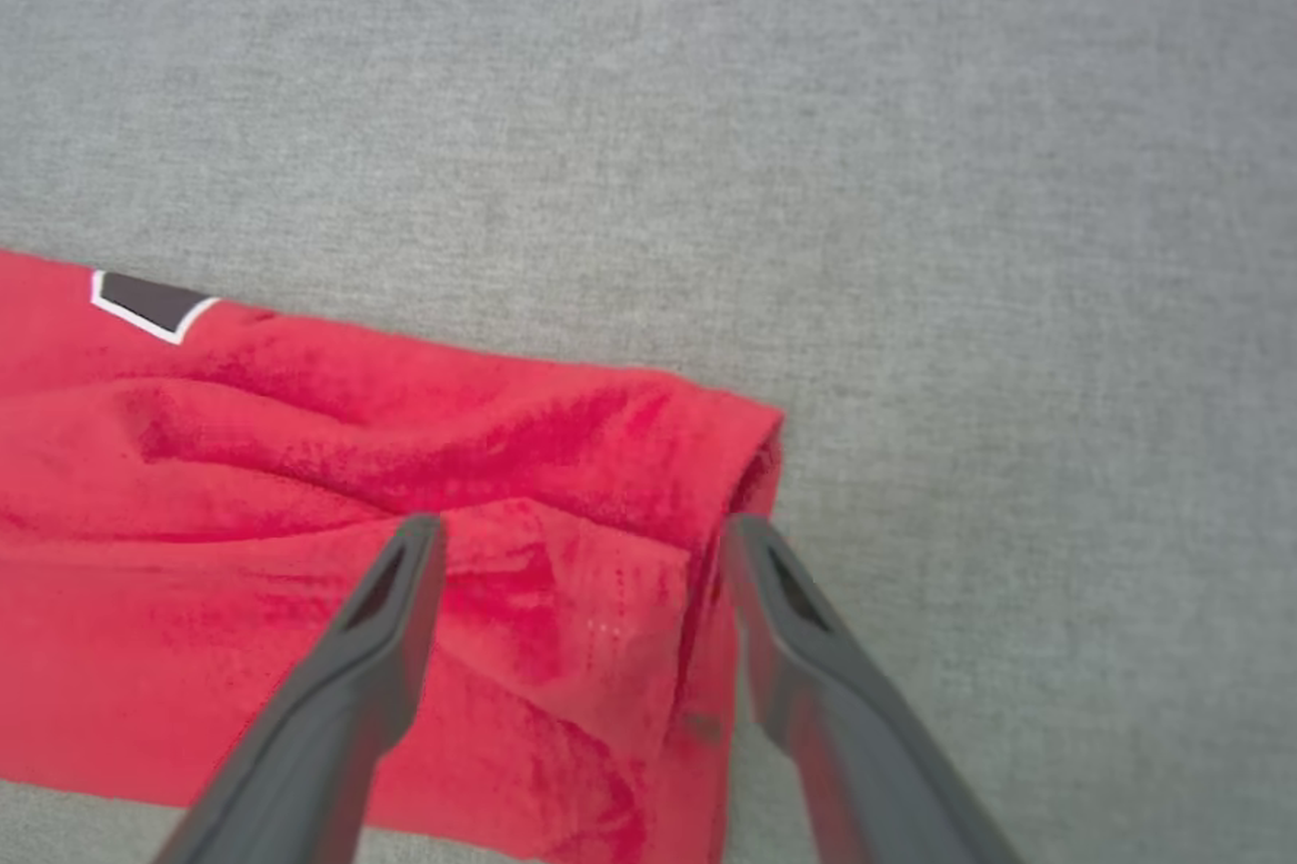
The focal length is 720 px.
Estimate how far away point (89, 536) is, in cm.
17.9
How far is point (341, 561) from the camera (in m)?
0.164
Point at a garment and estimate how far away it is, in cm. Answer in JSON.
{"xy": [59, 474], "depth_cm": 17.8}
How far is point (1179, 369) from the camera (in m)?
0.152
